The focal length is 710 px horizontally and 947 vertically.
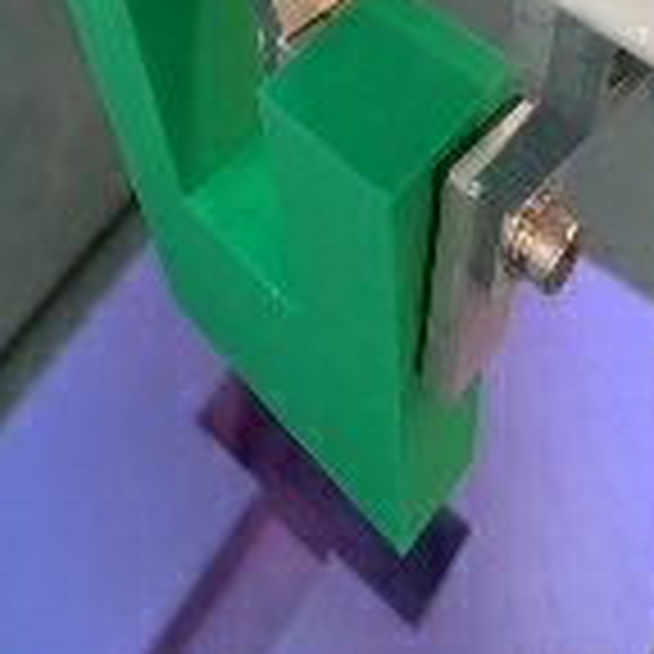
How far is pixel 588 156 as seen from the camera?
0.376 m

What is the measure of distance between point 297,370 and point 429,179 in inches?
2.73

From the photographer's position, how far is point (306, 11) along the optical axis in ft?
0.442

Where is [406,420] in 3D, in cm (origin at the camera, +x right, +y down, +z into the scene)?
(1.7, 1.5, 14.8)

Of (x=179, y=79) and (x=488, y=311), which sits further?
(x=179, y=79)

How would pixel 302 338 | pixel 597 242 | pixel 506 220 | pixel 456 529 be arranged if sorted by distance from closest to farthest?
pixel 506 220 < pixel 302 338 < pixel 456 529 < pixel 597 242

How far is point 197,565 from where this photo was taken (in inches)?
9.64

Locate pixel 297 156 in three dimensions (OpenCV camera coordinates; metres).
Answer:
(-0.005, -0.022, 0.125)

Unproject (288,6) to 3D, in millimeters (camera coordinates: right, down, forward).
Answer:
(-7, -42, 132)

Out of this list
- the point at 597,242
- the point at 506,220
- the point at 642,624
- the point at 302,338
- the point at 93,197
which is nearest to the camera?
the point at 506,220

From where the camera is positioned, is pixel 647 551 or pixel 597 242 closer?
pixel 647 551

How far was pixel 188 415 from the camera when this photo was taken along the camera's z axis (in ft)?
0.893

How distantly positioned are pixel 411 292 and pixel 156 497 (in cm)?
16.2

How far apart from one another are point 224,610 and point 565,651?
12.0cm

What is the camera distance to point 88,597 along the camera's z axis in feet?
0.801

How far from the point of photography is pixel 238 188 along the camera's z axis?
0.587 ft

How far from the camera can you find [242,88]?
179 millimetres

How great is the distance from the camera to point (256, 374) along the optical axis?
7.88 inches

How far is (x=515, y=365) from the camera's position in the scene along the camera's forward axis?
26.4 centimetres

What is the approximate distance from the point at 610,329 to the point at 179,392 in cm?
16.5

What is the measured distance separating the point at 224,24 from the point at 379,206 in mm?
73

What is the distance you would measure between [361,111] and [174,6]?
0.057 meters

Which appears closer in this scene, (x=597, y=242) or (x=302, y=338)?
(x=302, y=338)
